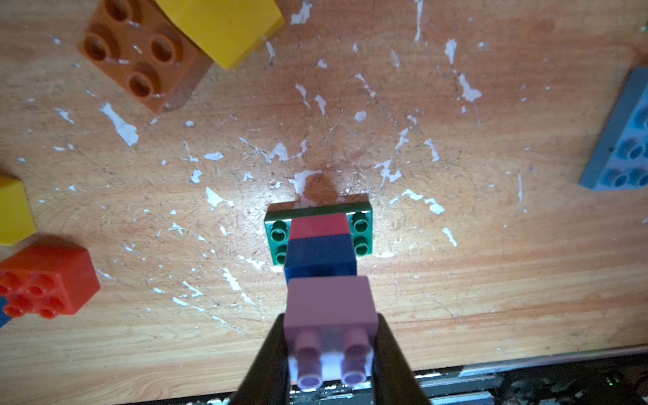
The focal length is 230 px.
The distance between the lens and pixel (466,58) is 0.11 m.
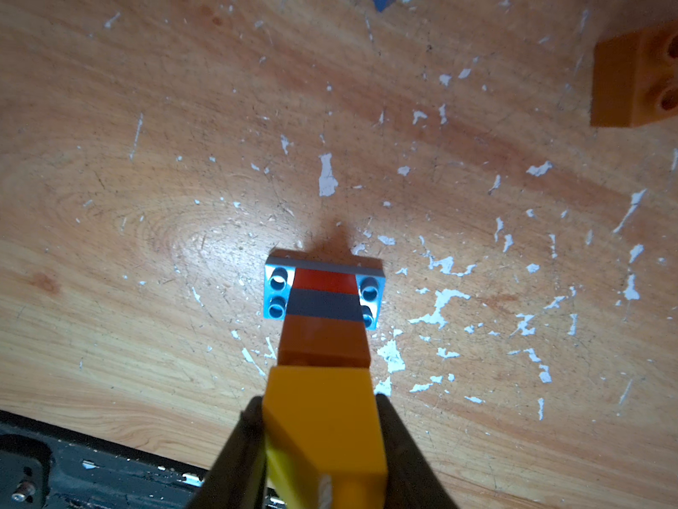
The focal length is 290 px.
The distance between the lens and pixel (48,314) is 0.16 m.
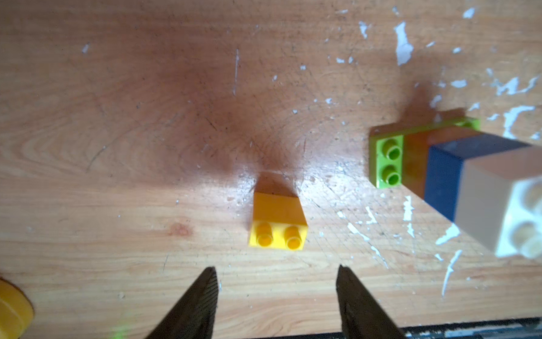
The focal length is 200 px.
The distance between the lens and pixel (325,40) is 0.11 m.
